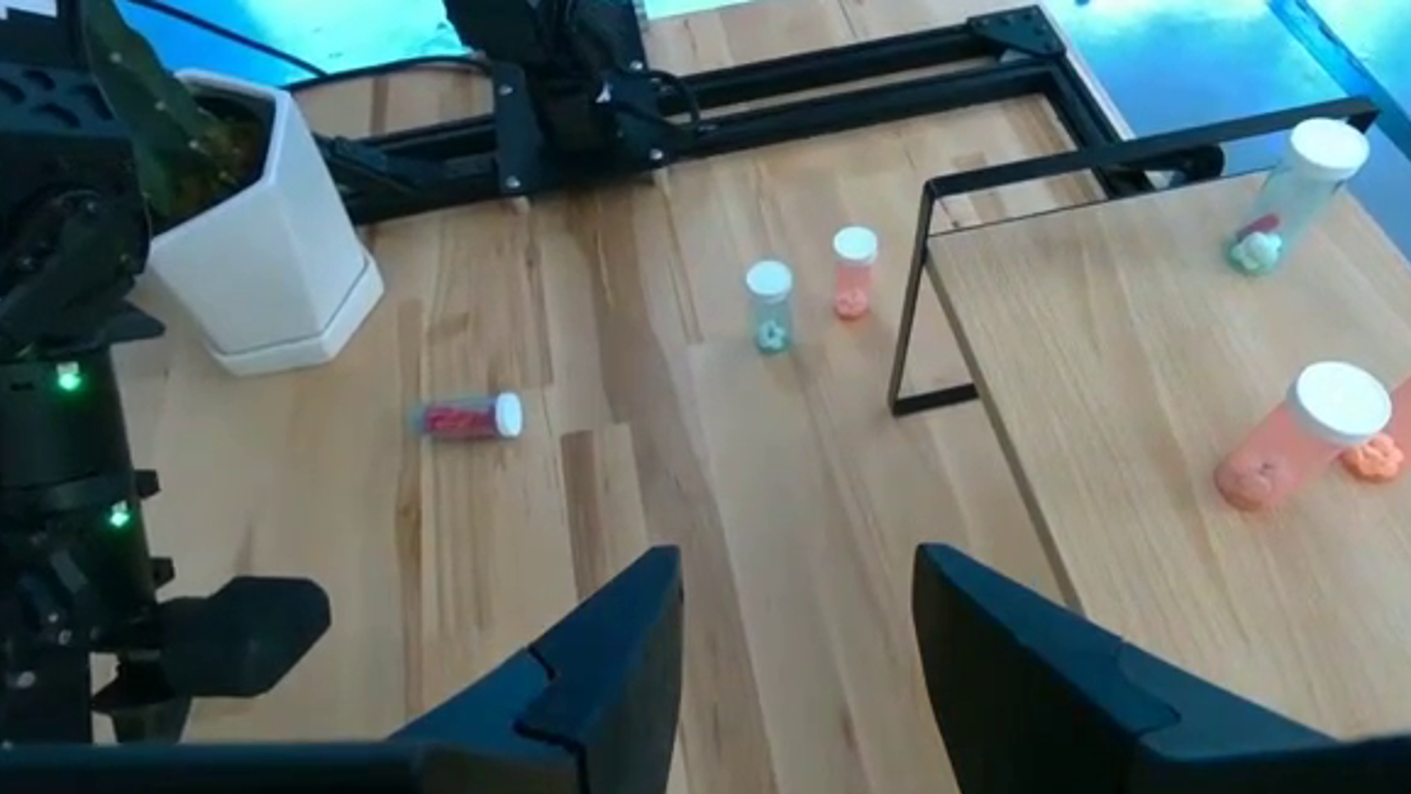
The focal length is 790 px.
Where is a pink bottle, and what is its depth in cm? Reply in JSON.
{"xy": [1331, 416], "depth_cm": 23.9}
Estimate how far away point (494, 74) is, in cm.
63.1
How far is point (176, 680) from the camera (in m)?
0.303
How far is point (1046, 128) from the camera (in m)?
0.597
